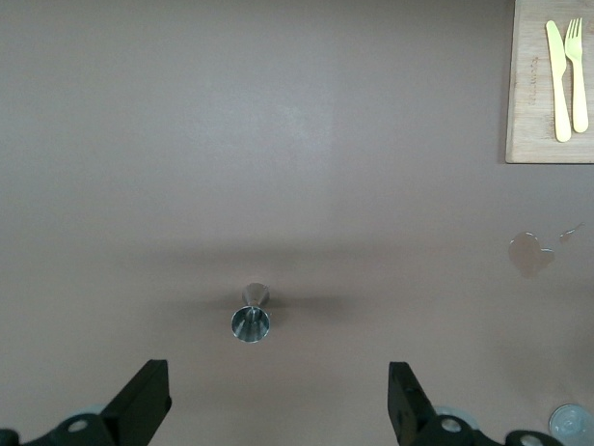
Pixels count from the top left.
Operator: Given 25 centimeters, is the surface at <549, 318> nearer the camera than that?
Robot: Nope.
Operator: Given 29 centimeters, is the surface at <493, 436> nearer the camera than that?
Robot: Nope.
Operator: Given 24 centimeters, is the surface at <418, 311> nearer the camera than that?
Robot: Nope.
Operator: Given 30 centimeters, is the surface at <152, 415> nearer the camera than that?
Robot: Yep.
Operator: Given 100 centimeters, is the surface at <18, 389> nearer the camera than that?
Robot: Yep.
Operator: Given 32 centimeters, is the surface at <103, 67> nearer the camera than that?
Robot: Nope.
